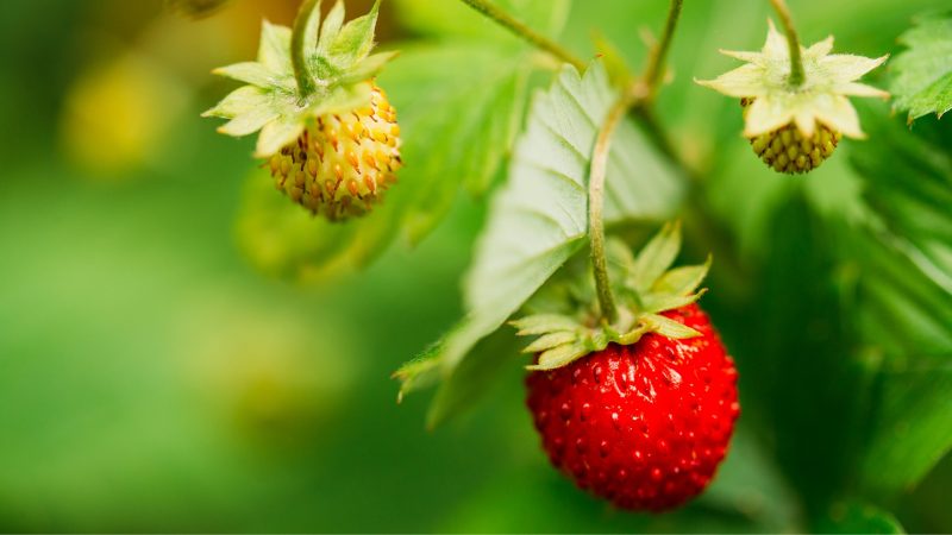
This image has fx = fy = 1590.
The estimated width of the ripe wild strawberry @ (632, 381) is 13 mm.
